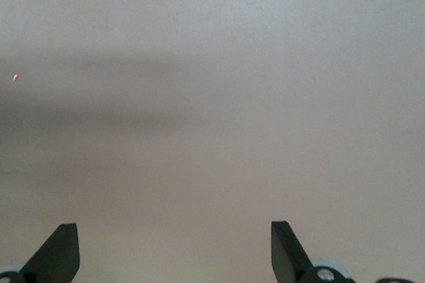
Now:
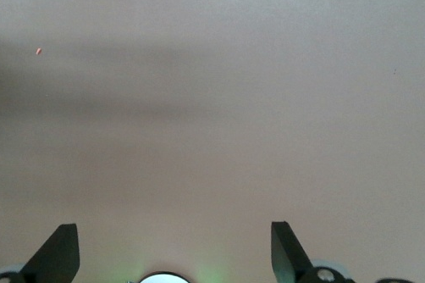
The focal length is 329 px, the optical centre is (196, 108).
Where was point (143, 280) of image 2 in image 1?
out of view
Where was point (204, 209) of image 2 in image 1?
[187, 232]
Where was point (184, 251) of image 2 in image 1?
[169, 275]
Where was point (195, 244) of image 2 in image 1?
[180, 268]
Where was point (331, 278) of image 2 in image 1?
on the gripper
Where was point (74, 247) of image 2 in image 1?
on the gripper
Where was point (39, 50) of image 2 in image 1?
[16, 76]
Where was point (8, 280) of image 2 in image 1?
on the gripper
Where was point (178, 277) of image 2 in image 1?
out of view
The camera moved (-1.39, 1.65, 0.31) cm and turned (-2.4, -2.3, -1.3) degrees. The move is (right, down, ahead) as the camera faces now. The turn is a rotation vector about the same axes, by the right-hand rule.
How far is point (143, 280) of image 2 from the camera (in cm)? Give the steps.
In image 1: out of view, so can't triangulate
Depth ≈ 73.7 cm
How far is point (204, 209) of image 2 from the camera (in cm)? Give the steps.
In image 1: (187, 232)
Lens distortion: small
With the camera's turn undone = (187, 232) rotated by (2.4, 2.3, 1.3) degrees = (198, 216)
Disparity in y = 216 − 209 = 7 px, too small to triangulate
Depth ≈ 69.0 cm
